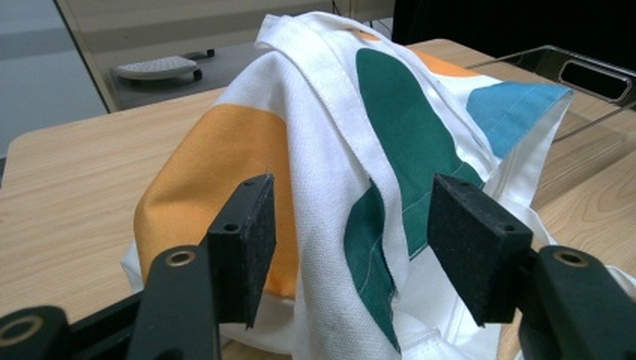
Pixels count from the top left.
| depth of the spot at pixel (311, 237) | 12.4 cm |
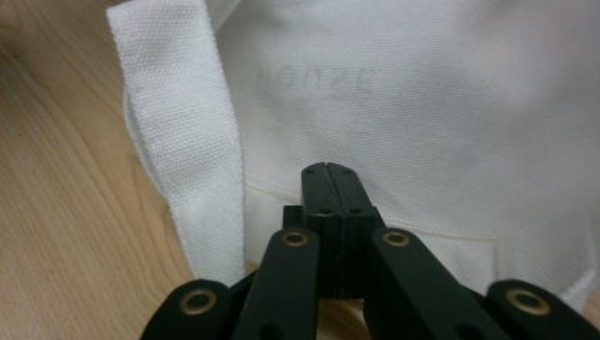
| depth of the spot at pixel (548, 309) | 5.3 cm |
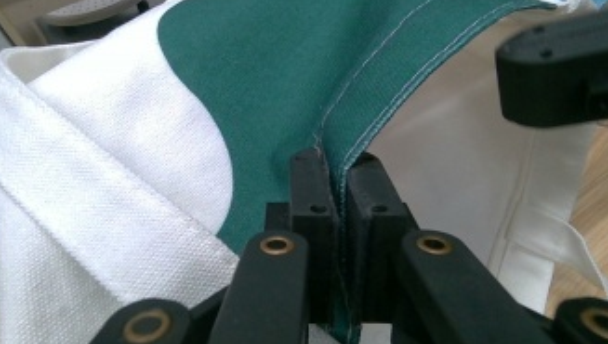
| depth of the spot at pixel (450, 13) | 10.2 cm |
